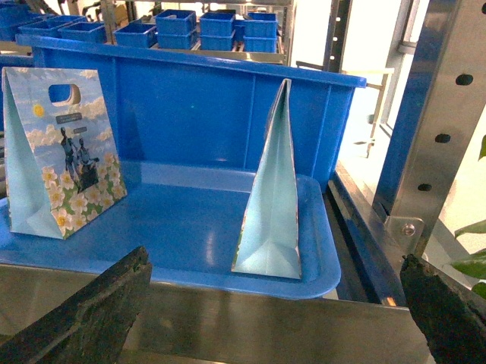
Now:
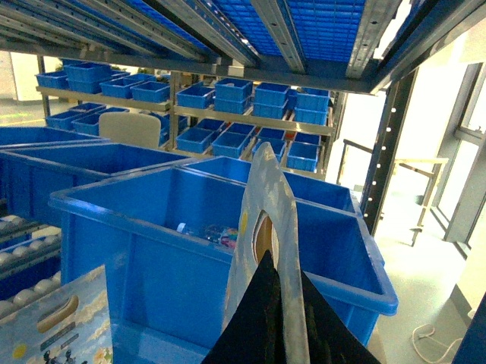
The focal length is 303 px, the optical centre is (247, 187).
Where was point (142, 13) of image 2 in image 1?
out of view
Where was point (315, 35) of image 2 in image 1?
out of view
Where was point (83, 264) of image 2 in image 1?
hidden
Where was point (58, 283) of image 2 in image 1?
hidden
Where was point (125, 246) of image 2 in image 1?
[110, 76]
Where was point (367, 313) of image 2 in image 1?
[342, 92]
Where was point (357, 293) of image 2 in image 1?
[332, 72]
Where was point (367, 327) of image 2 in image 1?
[343, 108]
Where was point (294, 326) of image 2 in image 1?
on the gripper
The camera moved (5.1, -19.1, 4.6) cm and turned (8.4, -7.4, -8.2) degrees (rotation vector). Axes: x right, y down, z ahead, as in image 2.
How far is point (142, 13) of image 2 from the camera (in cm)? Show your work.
In image 1: out of view, so can't triangulate
Estimated depth: about 59.0 cm
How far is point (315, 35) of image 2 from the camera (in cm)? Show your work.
In image 1: out of view, so can't triangulate
Estimated depth: about 61.8 cm
